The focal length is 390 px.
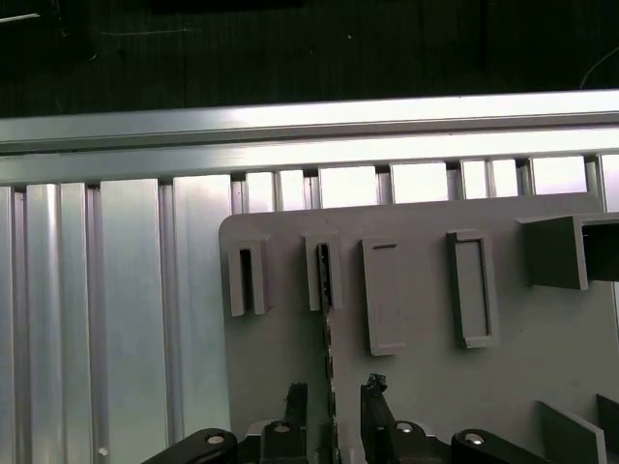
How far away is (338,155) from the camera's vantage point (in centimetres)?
21.0

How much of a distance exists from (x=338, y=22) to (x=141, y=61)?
0.547 m

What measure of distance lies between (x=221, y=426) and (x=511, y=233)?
0.607 ft

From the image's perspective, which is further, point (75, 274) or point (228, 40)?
point (228, 40)

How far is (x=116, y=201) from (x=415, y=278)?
0.539 ft

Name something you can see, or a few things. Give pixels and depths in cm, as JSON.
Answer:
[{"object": "ram", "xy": [326, 280], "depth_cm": 17.9}]

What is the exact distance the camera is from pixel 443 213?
203 mm

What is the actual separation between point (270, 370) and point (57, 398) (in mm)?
114

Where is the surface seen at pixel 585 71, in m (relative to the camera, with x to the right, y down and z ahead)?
(0.762, -0.457, 1.041)

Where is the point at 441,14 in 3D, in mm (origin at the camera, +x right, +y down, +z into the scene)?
(369, -616, 1051)

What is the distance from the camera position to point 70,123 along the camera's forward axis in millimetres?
205

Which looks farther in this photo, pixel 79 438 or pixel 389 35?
pixel 389 35

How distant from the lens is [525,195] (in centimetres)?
21.4

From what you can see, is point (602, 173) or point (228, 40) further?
point (228, 40)

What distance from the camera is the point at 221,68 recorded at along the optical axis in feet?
3.372

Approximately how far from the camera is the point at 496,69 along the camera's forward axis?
1.041 meters

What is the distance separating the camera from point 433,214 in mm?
203

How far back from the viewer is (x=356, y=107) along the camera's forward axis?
0.211 metres
